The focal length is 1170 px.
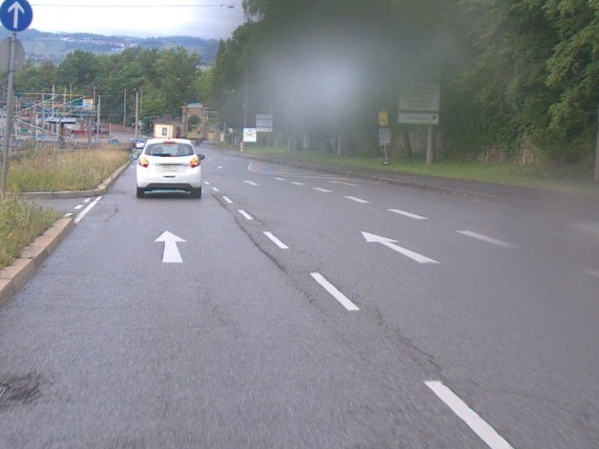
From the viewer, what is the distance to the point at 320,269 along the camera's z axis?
13.7 metres

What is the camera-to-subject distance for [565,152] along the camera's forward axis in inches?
1618

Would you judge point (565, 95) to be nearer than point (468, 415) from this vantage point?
No

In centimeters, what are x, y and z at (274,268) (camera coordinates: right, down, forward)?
(-30, 49, 1385)

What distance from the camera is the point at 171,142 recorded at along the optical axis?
96.1 feet

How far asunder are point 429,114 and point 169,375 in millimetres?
51232

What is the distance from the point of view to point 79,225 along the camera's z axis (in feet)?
64.1

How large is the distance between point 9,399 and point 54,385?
55cm

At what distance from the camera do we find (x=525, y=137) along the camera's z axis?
5104cm

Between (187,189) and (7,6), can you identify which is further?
(187,189)

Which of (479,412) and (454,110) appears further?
(454,110)

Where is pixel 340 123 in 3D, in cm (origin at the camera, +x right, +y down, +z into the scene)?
(264, -624, 7566)

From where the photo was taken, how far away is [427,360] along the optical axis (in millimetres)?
8460

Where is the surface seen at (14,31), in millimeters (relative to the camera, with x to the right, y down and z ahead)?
(-4815, -3108, 19491)

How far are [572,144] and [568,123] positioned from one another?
6.08 m

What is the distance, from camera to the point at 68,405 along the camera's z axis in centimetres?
689

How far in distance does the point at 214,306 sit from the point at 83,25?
10357mm

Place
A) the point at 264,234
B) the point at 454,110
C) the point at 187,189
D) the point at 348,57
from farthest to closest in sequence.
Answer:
1. the point at 348,57
2. the point at 454,110
3. the point at 187,189
4. the point at 264,234

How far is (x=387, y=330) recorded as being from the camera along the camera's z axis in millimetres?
9580

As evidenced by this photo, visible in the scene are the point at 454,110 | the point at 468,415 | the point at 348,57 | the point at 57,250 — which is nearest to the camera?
the point at 468,415

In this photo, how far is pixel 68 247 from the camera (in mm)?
15957

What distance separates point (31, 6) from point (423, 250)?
8.10m

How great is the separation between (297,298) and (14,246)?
3679 millimetres
